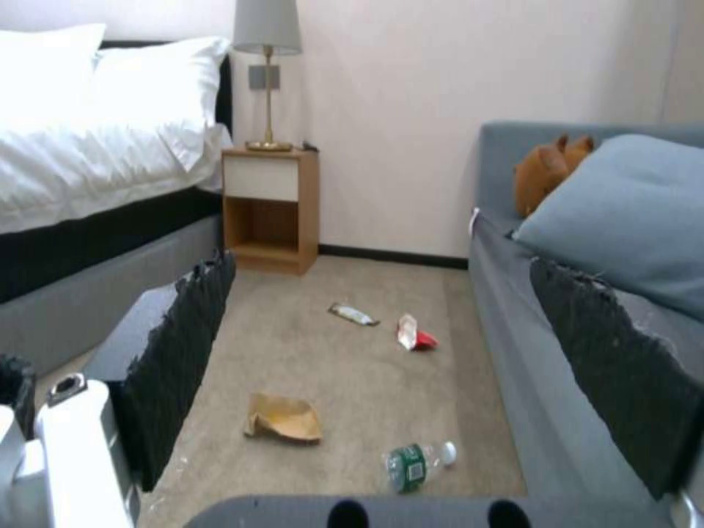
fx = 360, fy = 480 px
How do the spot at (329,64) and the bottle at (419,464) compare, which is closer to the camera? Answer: Out of the spot at (329,64) and the bottle at (419,464), closest to the camera is the bottle at (419,464).
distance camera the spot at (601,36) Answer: The camera is separated from the spot at (601,36) by 5.2 ft.
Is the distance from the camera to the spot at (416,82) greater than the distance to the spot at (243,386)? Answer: Yes.
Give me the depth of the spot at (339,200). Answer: The spot at (339,200) sits 6.5 ft from the camera.
